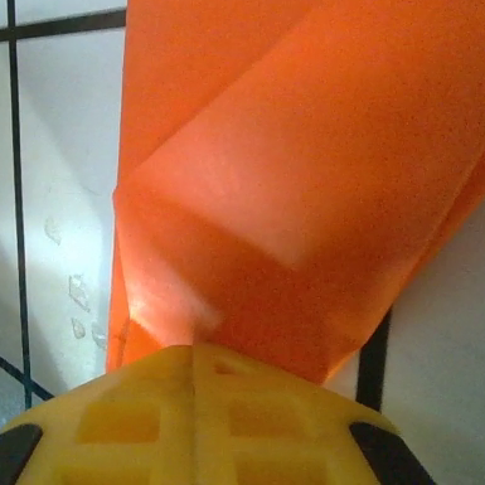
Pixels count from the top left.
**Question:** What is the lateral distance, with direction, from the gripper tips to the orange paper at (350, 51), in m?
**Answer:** right by 0.020

